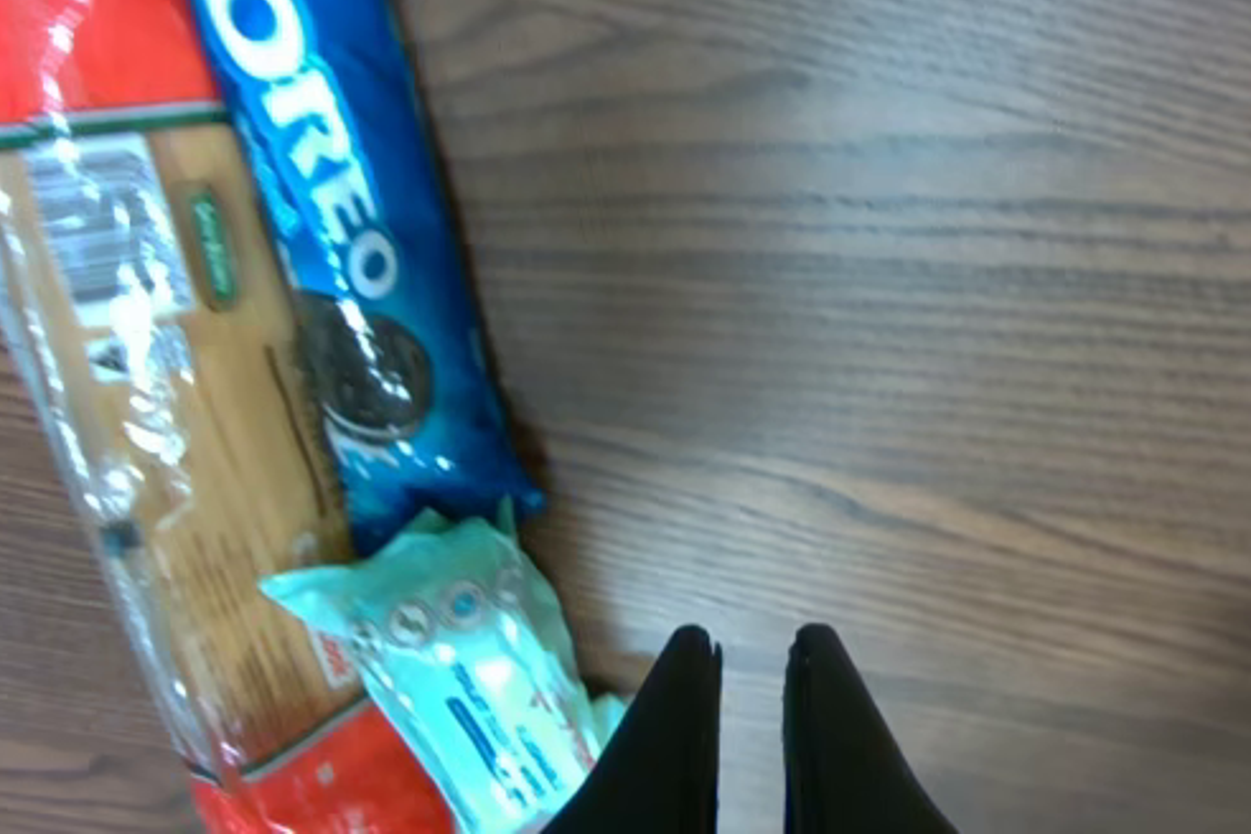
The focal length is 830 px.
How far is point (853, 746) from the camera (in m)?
0.067
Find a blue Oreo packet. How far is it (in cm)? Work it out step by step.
Position in the image: (291, 3)
Edges: (274, 237), (440, 187)
Apparent size = √((440 − 274)² + (237 − 187)²) = 173 px
Real size ≈ 4.3 cm
Distance from the camera = focal length × real size / apparent size = 830 × 4.3 / 173 = 20.6 cm
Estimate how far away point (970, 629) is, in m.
0.295
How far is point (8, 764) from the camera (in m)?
0.300
